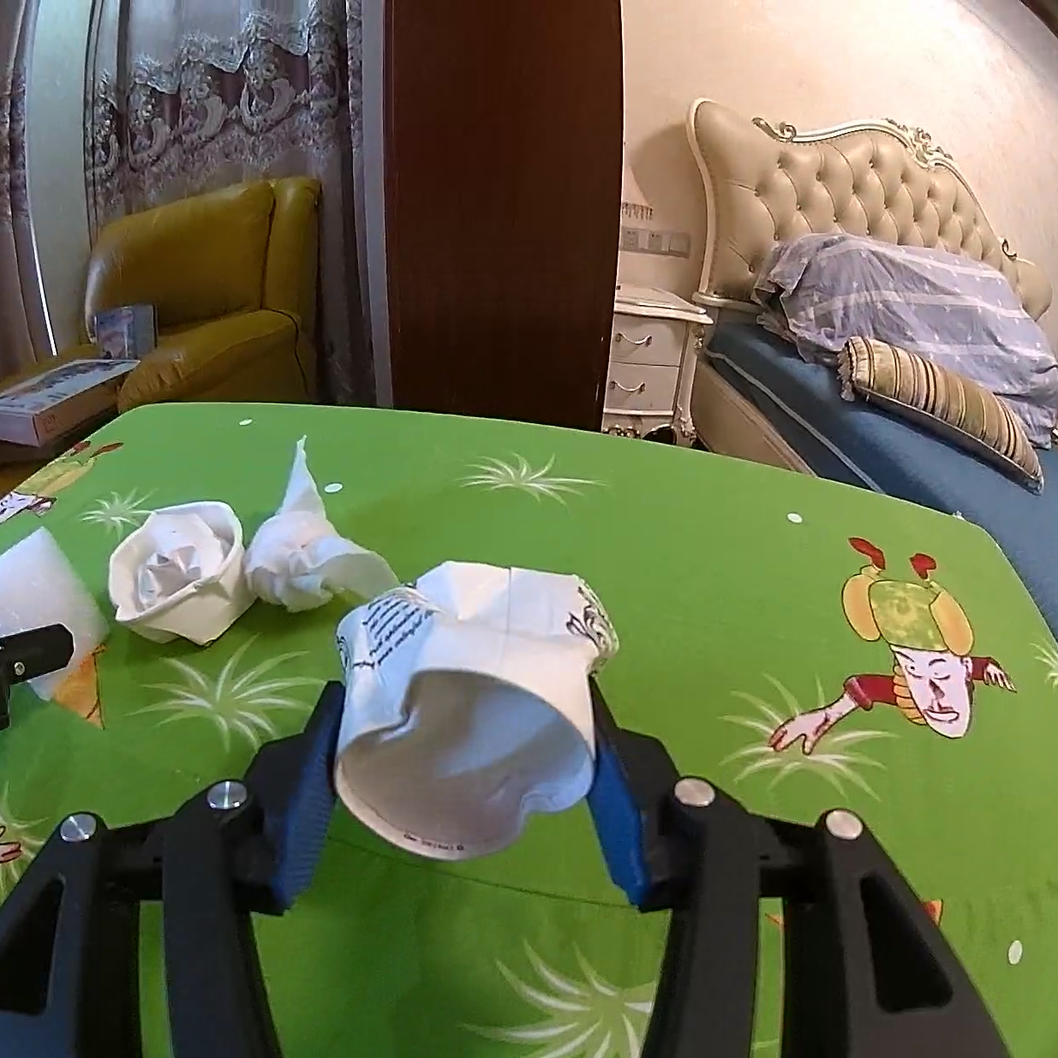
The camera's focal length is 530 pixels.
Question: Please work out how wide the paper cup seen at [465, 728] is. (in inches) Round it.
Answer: 2 inches

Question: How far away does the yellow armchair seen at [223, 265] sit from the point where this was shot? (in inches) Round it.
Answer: 46 inches

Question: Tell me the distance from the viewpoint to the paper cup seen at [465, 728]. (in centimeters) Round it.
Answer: 9 centimeters

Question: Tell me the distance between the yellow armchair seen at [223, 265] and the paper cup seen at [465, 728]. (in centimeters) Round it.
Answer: 151 centimeters

